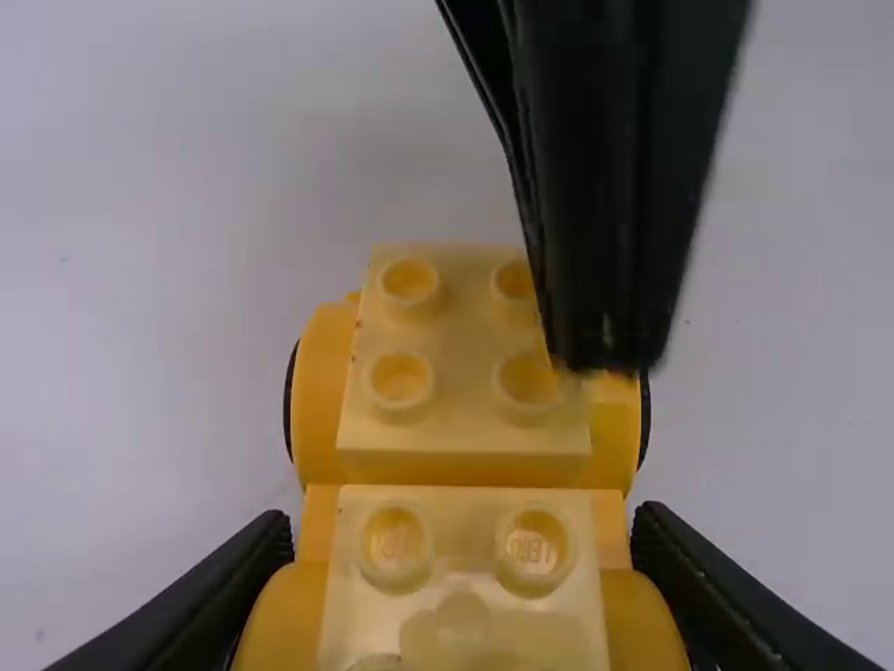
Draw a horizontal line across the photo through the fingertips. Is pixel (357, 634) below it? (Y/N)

Y

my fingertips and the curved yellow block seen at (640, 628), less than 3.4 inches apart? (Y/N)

Y

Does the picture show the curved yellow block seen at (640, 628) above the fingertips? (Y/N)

N

